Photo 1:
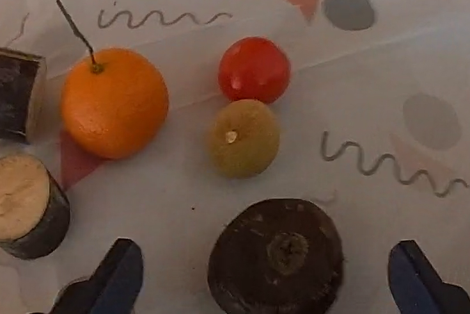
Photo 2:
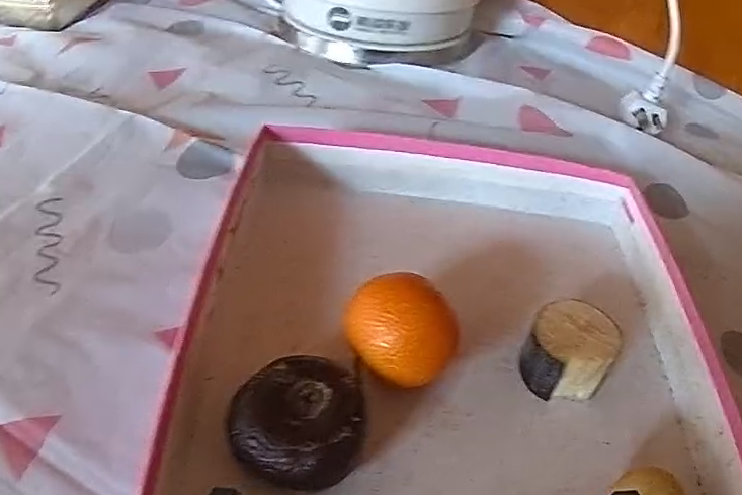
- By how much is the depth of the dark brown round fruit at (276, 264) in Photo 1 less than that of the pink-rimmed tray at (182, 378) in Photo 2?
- 2.7 inches
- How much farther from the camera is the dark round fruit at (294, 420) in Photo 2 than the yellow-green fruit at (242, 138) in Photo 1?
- 1.6 inches
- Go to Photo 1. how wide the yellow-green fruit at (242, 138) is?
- 1.0 inches
